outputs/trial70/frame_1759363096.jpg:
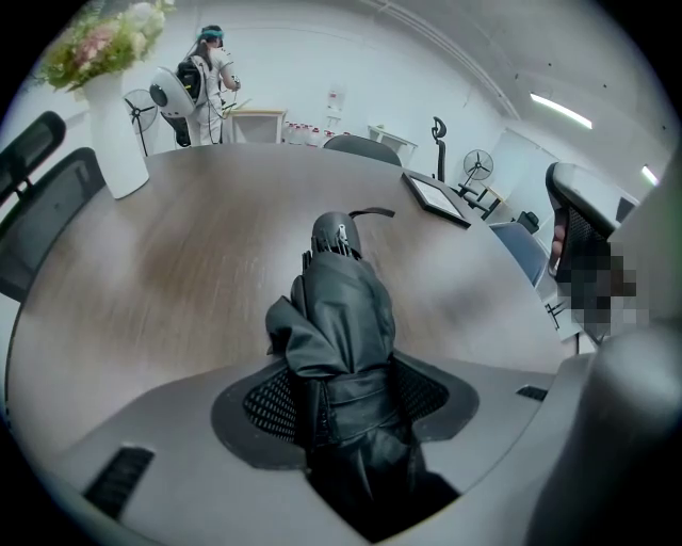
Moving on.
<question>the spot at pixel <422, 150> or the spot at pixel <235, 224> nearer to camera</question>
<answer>the spot at pixel <235, 224></answer>
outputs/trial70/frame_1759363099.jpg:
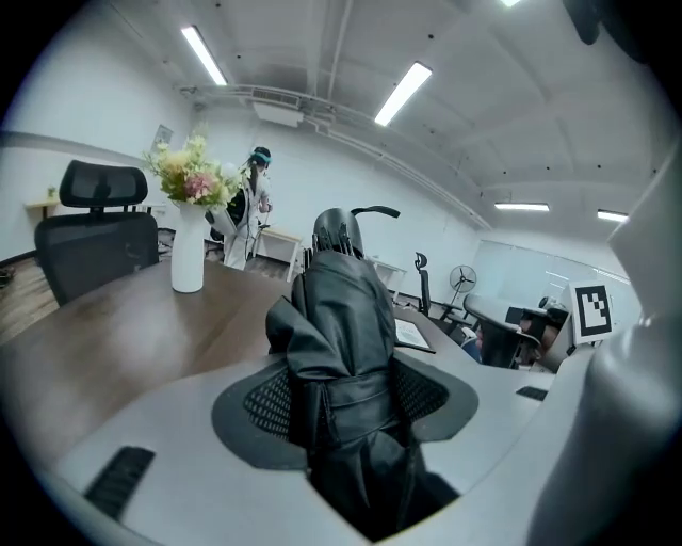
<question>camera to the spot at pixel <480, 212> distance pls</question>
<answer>approx. 3.60 metres</answer>
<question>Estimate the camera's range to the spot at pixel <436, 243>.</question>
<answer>approx. 3.79 metres</answer>
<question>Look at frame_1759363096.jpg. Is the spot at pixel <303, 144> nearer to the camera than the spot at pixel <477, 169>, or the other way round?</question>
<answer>the spot at pixel <303, 144></answer>
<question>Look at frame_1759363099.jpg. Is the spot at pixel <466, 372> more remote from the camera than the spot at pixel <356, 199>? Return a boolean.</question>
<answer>false</answer>
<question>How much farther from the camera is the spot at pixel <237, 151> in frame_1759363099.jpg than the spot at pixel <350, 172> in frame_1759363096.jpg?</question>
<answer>2.07 metres</answer>
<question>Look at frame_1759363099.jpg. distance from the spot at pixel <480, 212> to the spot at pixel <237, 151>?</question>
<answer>approx. 6.15 metres</answer>
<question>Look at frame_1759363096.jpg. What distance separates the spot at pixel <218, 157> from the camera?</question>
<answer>approx. 0.27 metres</answer>
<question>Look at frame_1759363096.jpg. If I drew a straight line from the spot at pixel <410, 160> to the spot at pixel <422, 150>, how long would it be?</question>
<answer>approx. 0.60 metres</answer>
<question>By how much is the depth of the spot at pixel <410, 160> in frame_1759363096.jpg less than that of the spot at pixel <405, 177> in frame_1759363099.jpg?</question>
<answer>0.59 metres</answer>
